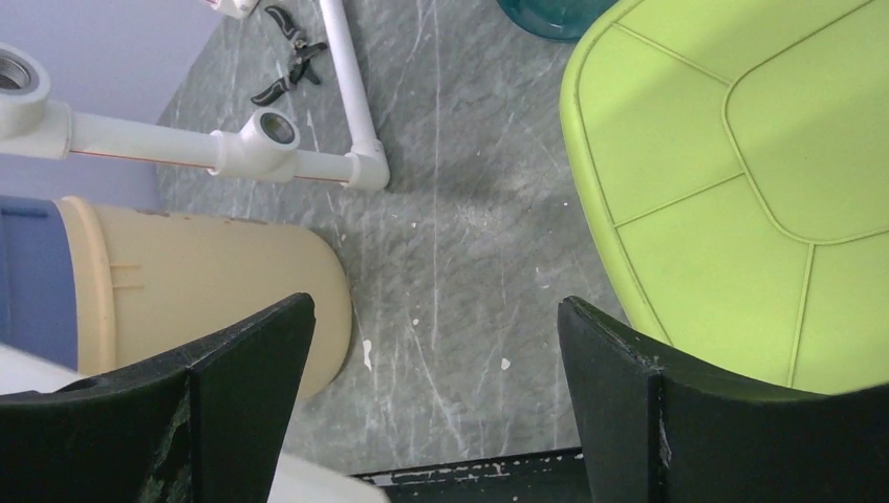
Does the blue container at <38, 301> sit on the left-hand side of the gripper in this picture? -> Yes
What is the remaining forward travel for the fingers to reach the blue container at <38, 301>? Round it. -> 0.08 m
